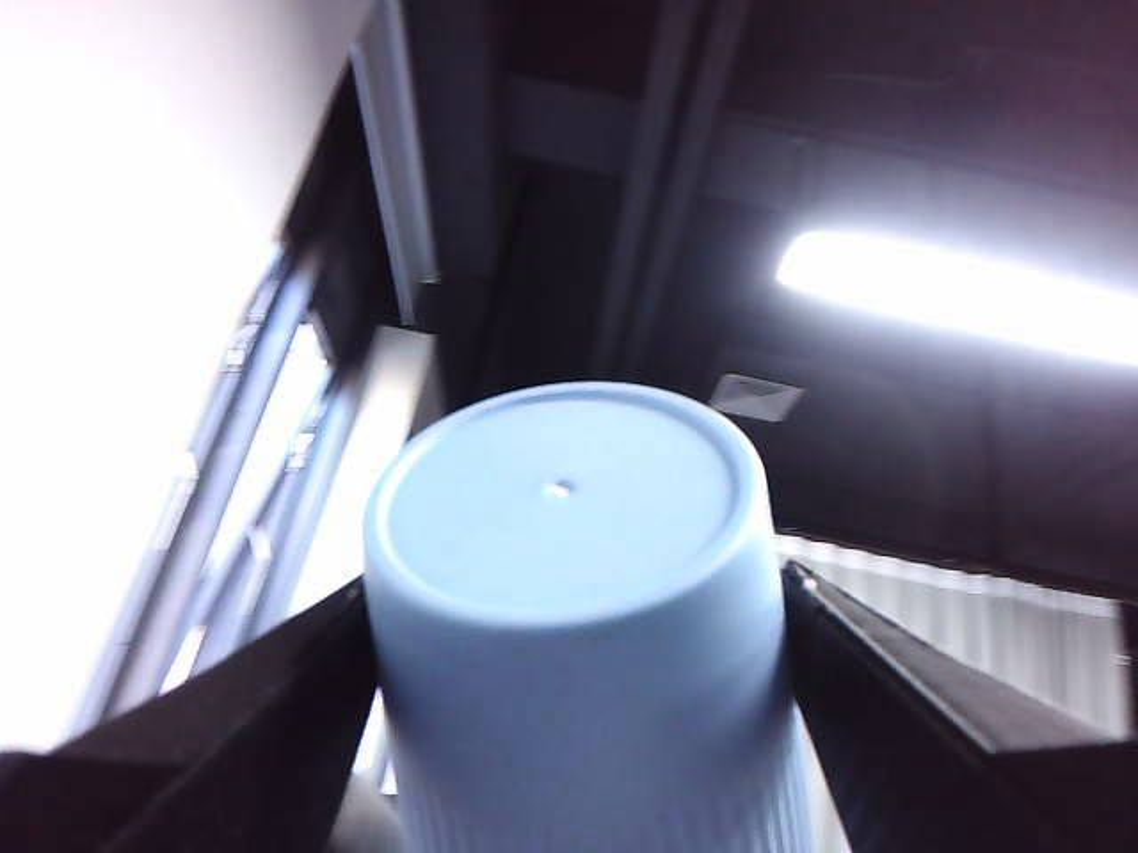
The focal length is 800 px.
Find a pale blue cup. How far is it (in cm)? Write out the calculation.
Location: (569, 535)
Edges: (380, 662), (783, 603)
Size in the image = sqrt((783 - 380)^2 + (662 - 603)^2) = 407 px
Physical size: about 5.3 cm
Depth = focal length * physical size / size in the image = 800 * 5.3 / 407 = 10.4 cm
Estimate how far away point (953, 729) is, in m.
0.082
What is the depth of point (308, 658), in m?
0.100
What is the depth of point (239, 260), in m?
1.600
